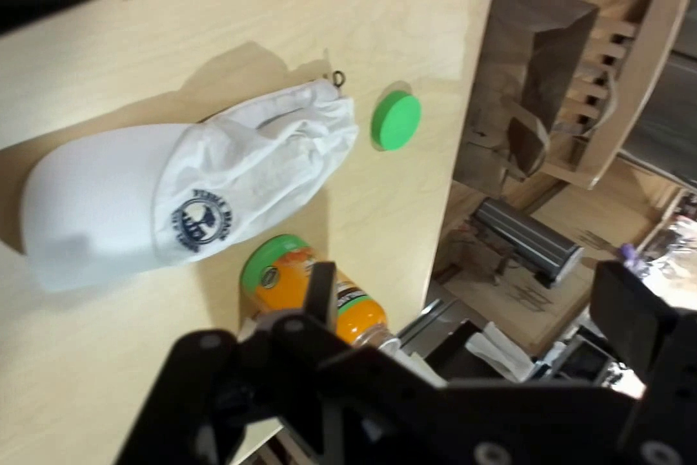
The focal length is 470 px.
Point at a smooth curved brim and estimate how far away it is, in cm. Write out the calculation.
Position in the image: (93, 181)
Endpoints: (97, 134), (124, 275)
Size in pixels = sqrt((124 - 97)^2 + (275 - 134)^2) = 144 px
Physical size: about 10.1 cm
Depth = focal length * physical size / size in pixels = 470 * 10.1 / 144 = 33.0 cm
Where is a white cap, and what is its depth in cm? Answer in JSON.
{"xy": [150, 194], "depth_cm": 33.3}
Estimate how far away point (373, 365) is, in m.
0.093
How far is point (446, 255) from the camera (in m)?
2.941
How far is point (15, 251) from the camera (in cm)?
33.5
